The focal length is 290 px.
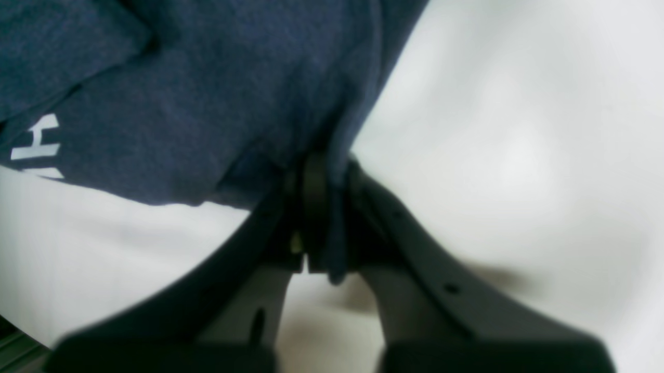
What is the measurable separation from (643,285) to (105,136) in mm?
240

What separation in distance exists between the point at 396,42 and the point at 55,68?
0.496ft

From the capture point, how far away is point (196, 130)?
0.394 ft

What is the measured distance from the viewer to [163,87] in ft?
0.391

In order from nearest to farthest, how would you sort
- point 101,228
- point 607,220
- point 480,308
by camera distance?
point 480,308, point 607,220, point 101,228

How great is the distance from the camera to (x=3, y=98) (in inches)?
5.20

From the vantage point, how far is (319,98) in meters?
0.106

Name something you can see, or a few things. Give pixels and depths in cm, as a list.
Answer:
- T-shirt (207,103): 11.7 cm

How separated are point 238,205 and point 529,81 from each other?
12.6 cm

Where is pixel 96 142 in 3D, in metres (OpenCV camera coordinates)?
(-0.117, -0.022, 0.141)

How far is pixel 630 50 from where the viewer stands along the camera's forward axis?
0.092 meters

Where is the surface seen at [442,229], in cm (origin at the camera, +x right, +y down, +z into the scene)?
(4.7, 1.8, 12.0)

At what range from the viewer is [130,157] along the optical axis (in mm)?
137

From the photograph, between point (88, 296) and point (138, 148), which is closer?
point (138, 148)

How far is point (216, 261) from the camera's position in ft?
0.214

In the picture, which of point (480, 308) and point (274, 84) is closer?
point (480, 308)

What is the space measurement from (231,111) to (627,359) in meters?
0.191

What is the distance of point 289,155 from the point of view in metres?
0.115
